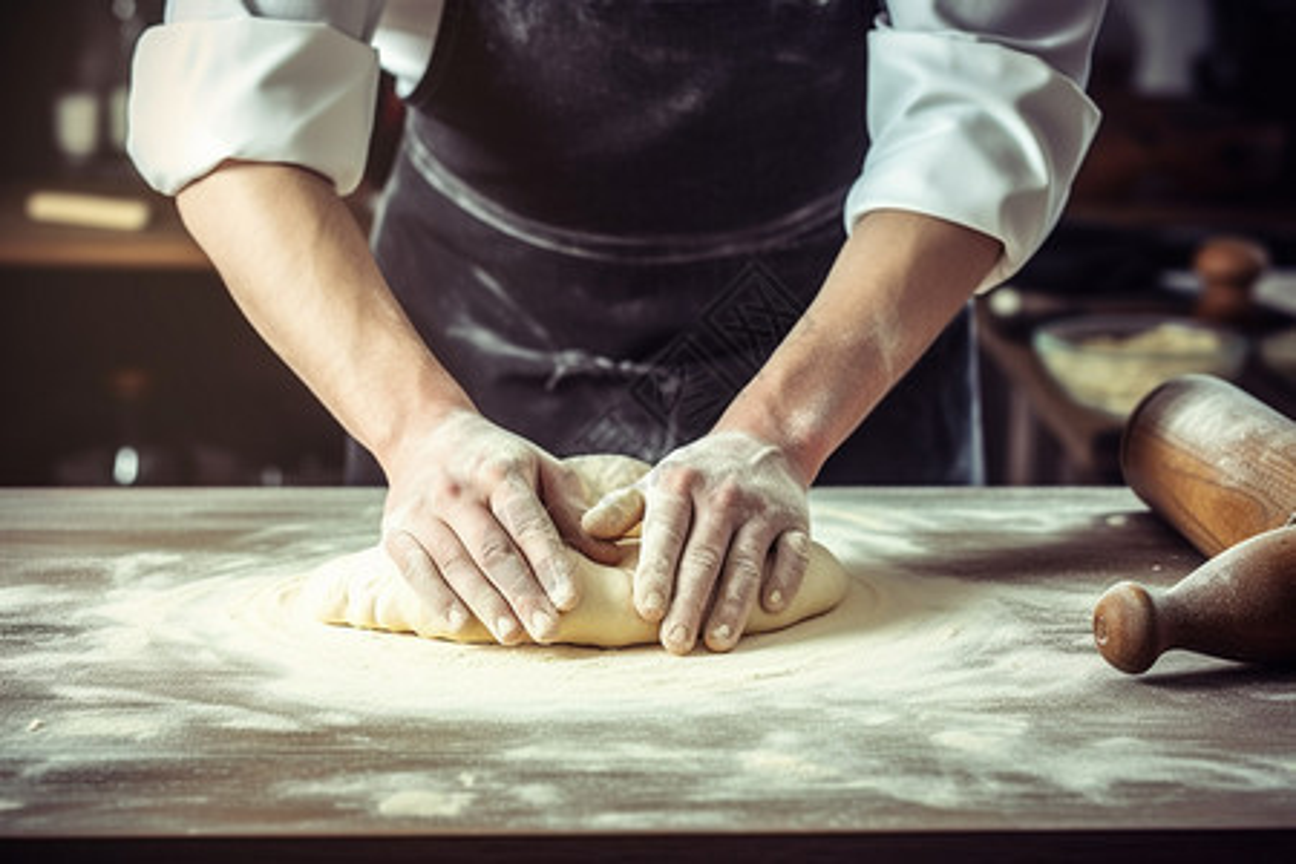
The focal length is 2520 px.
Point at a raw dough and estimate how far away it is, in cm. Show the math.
Pixel: (586, 623)
Edge pixels: (303, 594), (845, 577)
Size in pixels = sqrt((845 - 303)^2 + (594 - 577)^2) = 542 px
Actual size: about 33.1 cm
Depth = focal length * actual size / size in pixels = 2520 * 33.1 / 542 = 153.9 cm
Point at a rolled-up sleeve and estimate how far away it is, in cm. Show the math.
Pixel: (252, 99)
Edge pixels: (131, 102), (375, 96)
Size in pixels = sqrt((375 - 131)^2 + (102 - 96)^2) = 244 px
Actual size: about 16.8 cm
Depth = focal length * actual size / size in pixels = 2520 * 16.8 / 244 = 173.5 cm
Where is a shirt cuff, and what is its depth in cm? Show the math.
Pixel: (972, 139)
Edge pixels: (871, 79), (1067, 194)
Size in pixels = sqrt((1067 - 871)^2 + (194 - 79)^2) = 227 px
Actual size: about 15.9 cm
Depth = focal length * actual size / size in pixels = 2520 * 15.9 / 227 = 176.5 cm
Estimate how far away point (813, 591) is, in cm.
156.6
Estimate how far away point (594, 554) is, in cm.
155.8
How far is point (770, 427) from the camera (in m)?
1.621
